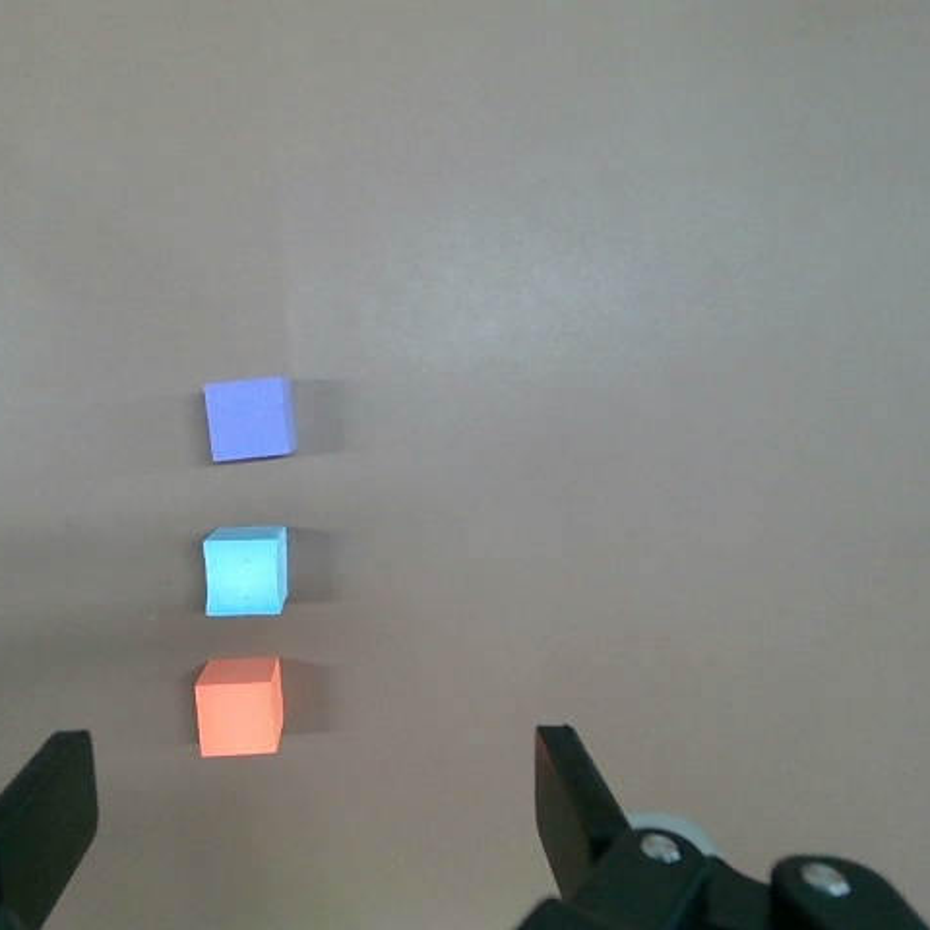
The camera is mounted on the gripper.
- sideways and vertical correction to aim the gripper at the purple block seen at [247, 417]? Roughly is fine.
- Left: 76 millimeters, up: 50 millimeters
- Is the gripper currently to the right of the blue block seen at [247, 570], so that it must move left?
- Yes
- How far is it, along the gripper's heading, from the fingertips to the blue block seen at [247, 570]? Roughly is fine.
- 425 millimeters
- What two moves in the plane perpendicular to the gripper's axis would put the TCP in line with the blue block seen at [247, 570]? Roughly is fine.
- Left: 79 millimeters, down: 71 millimeters
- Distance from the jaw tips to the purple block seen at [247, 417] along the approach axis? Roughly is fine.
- 422 millimeters
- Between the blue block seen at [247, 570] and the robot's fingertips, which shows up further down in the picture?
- The robot's fingertips
